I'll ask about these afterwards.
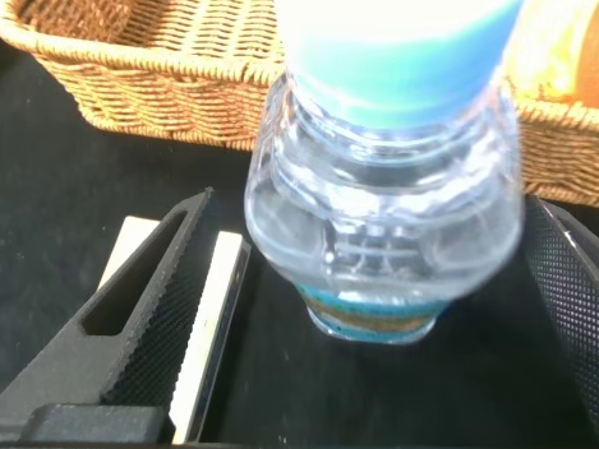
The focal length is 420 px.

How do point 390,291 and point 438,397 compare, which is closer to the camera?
Point 390,291 is closest.
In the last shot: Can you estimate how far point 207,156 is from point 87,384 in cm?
It comes to 18.5 cm.
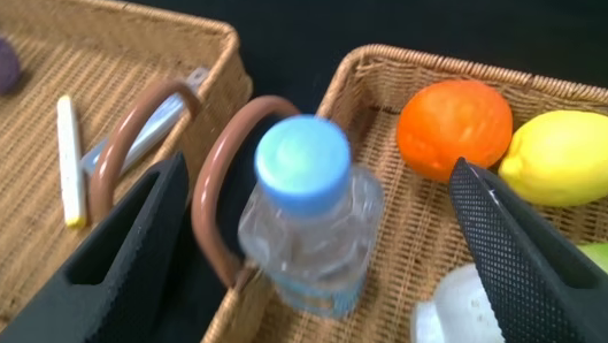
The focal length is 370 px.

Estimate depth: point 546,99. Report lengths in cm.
The camera is 27.2 cm from point 546,99.
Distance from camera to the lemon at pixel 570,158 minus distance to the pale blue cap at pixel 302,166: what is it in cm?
Just about 10.5 cm.
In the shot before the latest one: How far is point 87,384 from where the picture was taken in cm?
The depth is 7.2 cm.
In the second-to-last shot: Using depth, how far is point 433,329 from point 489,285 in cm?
About 3.5 cm.
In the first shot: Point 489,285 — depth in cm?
Somewhere near 19.2 cm.
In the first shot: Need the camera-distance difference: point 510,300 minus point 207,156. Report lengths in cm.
-5.7 cm, approximately.
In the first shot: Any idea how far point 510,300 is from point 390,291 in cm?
Close to 13.5 cm.
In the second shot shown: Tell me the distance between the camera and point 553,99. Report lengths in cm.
About 27.0 cm.
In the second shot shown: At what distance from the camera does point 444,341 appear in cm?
20.3 cm.
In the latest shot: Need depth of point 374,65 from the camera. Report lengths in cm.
Approximately 30.8 cm.
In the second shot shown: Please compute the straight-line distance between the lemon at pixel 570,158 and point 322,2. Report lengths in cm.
Straight line: 29.6 cm.
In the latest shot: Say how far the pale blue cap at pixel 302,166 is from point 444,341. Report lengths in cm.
Roughly 13.9 cm in a straight line.
